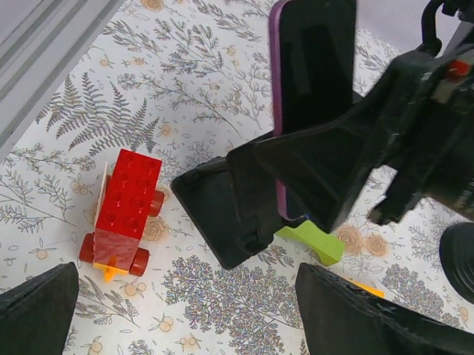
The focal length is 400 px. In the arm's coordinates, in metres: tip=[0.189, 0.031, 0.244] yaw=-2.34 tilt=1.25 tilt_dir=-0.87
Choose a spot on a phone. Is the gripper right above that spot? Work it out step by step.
Phone: pixel (310, 64)
Where the gripper would land: (115, 331)
Gap right in the picture ≈ 0.083 m
Gap up in the picture ≈ 0.140 m
Picture right, in the arm's axes = (cos(yaw), sin(yaw)) = (cos(-2.34), sin(-2.34)) = (-0.696, -0.718)
Picture up, in the arm's axes = (-sin(yaw), cos(yaw)) = (0.718, -0.696)
Move = gap right × picture right + gap up × picture up = 0.083 × (-0.696, -0.718) + 0.140 × (0.718, -0.696) = (0.043, -0.157) m
New position = tip + move = (0.189, 0.031) + (0.043, -0.157) = (0.232, -0.126) m
Length of the move = √(0.043² + (-0.157)²) = 0.163 m
Lined up (within 0.02 m)? 0.163 ≥ 0.02, so no
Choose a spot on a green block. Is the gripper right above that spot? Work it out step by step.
Green block: pixel (310, 242)
Where the gripper would land: (115, 331)
Gap right in the picture ≈ 0.200 m
Gap up in the picture ≈ 0.097 m
Picture right, in the arm's axes = (cos(yaw), sin(yaw)) = (cos(-2.34), sin(-2.34)) = (-0.696, -0.718)
Picture up, in the arm's axes = (-sin(yaw), cos(yaw)) = (0.718, -0.696)
Move = gap right × picture right + gap up × picture up = 0.200 × (-0.696, -0.718) + 0.097 × (0.718, -0.696) = (-0.070, -0.211) m
New position = tip + move = (0.189, 0.031) + (-0.070, -0.211) = (0.119, -0.180) m
Length of the move = √((-0.070)² + (-0.211)²) = 0.222 m
Lined up (within 0.02 m)? 0.222 ≥ 0.02, so no
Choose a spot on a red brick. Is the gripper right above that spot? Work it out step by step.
Red brick: pixel (122, 206)
Where the gripper would land: (115, 331)
Gap right in the picture ≈ -0.014 m
Gap up in the picture ≈ 0.072 m
Picture right, in the arm's axes = (cos(yaw), sin(yaw)) = (cos(-2.34), sin(-2.34)) = (-0.696, -0.718)
Picture up, in the arm's axes = (-sin(yaw), cos(yaw)) = (0.718, -0.696)
Move = gap right × picture right + gap up × picture up = -0.014 × (-0.696, -0.718) + 0.072 × (0.718, -0.696) = (0.061, -0.040) m
New position = tip + move = (0.189, 0.031) + (0.061, -0.040) = (0.250, -0.009) m
Length of the move = √(0.061² + (-0.040)²) = 0.073 m
Lined up (within 0.02 m)? 0.073 ≥ 0.02, so no
